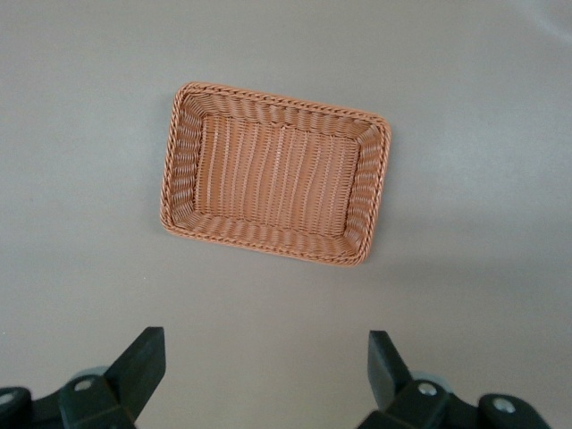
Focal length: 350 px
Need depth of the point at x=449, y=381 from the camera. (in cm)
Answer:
64.5
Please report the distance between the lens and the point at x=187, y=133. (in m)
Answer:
0.570
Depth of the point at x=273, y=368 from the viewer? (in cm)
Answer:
65.0
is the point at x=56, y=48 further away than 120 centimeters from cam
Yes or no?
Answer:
no
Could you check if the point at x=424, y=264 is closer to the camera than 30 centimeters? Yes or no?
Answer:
no
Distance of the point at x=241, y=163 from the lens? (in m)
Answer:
0.604
